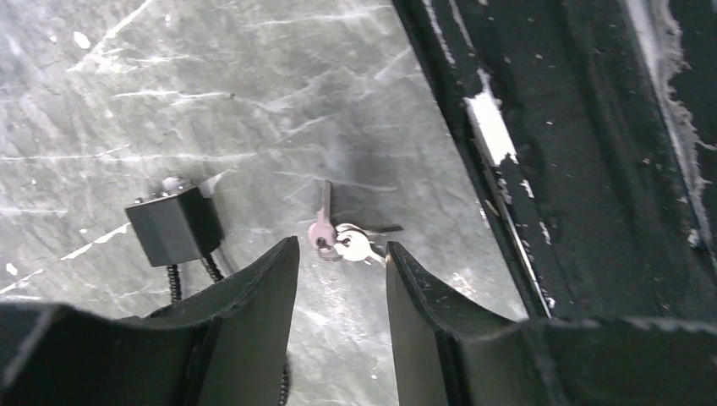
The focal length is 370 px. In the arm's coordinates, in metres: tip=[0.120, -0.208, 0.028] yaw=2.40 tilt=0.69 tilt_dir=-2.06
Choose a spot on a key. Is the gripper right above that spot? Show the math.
Key: at (352, 247)
Going straight down, the gripper lands at: (353, 234)
Gap right in the picture: about 0.000 m
Gap up in the picture: about -0.007 m
Picture right, in the arm's axes = (cos(yaw), sin(yaw)) = (cos(2.40), sin(2.40)) = (-0.737, 0.675)
Picture up, in the arm's axes = (-sin(yaw), cos(yaw)) = (-0.675, -0.737)
Move = gap right * picture right + gap up * picture up = 0.000 * (-0.737, 0.675) + (-0.007) * (-0.675, -0.737) = (0.005, 0.005) m
Target = tip + move = (0.120, -0.208) + (0.005, 0.005) = (0.125, -0.203) m
Length of the move = sqrt(0.005^2 + 0.005^2) = 0.007 m
Lined up (within 0.02 m)? 0.007 < 0.02, so yes
